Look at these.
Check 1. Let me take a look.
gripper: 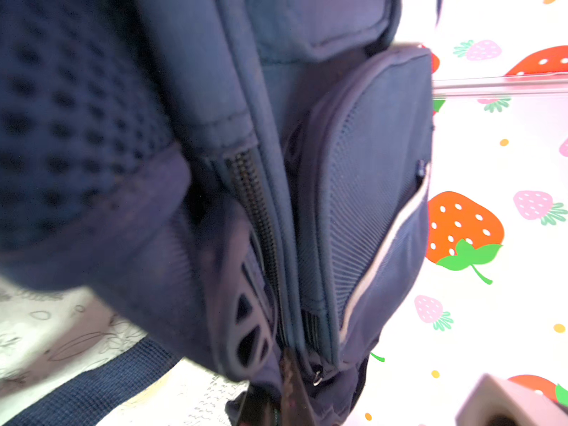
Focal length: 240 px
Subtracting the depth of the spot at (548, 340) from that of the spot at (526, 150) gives 7.6 centimeters.
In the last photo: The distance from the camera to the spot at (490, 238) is 58.1 centimeters.
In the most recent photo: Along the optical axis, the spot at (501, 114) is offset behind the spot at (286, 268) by 53.4 centimeters.
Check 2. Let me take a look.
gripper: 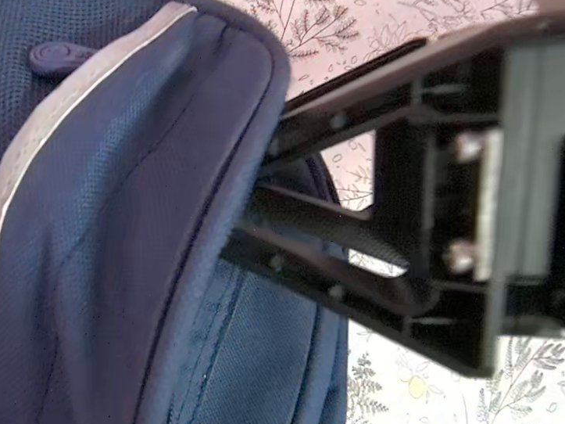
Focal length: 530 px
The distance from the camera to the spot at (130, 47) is 14.4 centimeters.
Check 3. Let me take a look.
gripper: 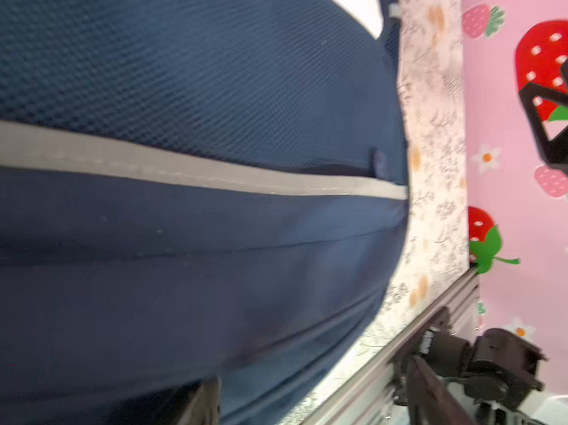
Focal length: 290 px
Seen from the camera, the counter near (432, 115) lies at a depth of 48.3 centimeters.
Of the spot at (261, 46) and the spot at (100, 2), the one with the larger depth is the spot at (261, 46).
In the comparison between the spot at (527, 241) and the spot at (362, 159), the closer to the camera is the spot at (362, 159).
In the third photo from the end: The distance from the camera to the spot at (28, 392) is 9.5 centimeters.
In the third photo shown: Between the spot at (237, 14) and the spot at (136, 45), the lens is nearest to the spot at (136, 45).
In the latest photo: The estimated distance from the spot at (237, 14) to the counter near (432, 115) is 48.1 centimeters.
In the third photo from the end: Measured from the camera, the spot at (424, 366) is 59.8 centimeters away.
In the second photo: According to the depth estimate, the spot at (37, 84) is 16.5 centimeters from the camera.
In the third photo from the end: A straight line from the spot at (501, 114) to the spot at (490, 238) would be 29.0 centimeters long.
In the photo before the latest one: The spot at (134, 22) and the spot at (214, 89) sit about 6.3 centimeters from each other.
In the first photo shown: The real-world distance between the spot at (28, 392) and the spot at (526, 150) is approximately 85.4 centimeters.
